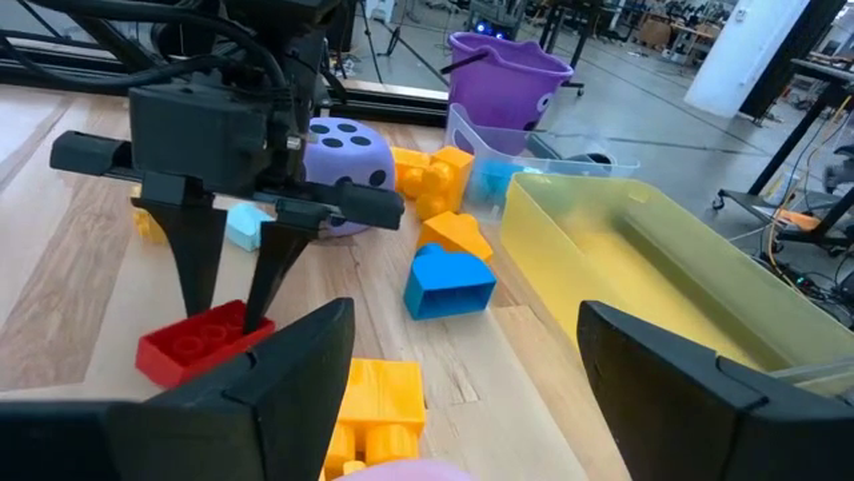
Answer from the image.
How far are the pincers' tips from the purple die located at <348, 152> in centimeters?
25.8 cm

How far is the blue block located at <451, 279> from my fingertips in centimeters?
21.1 cm

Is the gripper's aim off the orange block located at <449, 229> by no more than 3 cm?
No

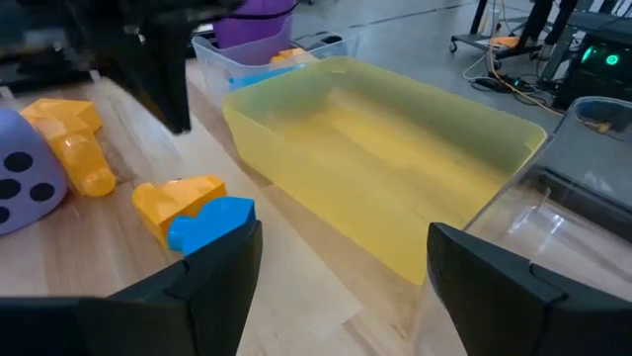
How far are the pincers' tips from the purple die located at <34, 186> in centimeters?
28.5 cm

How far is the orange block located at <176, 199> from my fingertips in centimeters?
19.1 cm

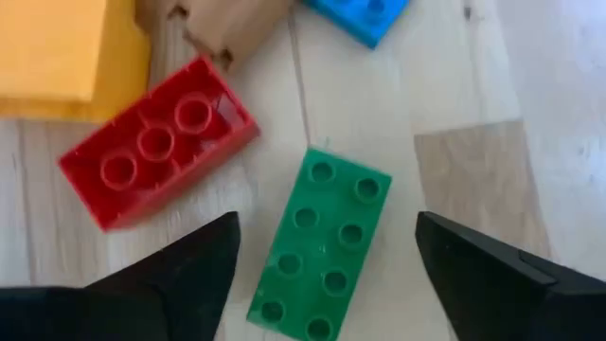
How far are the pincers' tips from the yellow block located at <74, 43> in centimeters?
10.6 cm

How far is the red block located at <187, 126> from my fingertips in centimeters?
6.2 cm

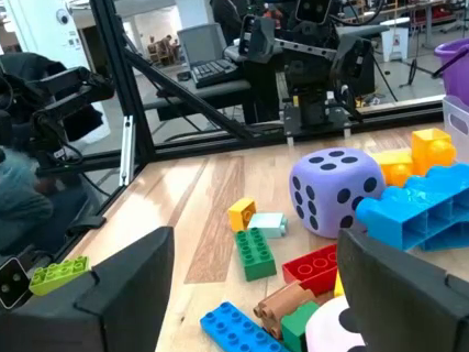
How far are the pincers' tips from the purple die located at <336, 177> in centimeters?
27.5 cm

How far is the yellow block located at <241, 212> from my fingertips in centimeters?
33.6 cm

